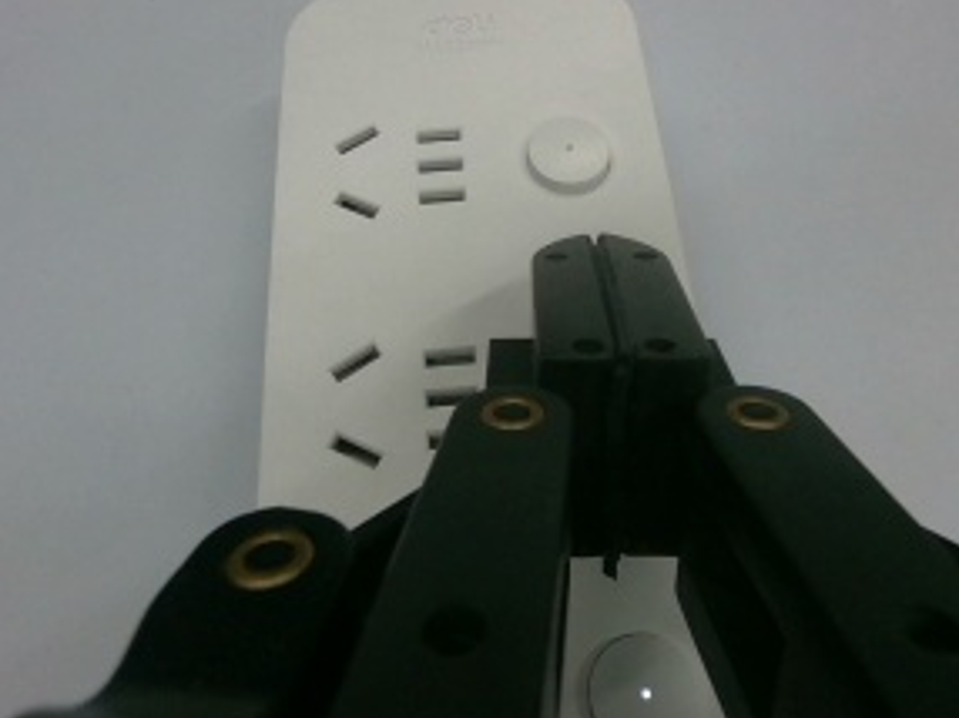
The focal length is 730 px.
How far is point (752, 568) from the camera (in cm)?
6.2
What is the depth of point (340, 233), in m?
0.125
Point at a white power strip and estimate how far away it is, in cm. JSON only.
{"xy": [471, 145], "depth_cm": 13.2}
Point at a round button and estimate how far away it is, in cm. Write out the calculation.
Pixel: (571, 152)
Opposite edges: (528, 156), (608, 156)
Size in pixels = 608 − 528 = 80 px
Actual size ≈ 1.4 cm
Distance from the camera = focal length × actual size / size in pixels = 730 × 1.4 / 80 = 12.8 cm
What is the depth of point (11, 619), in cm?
12.5
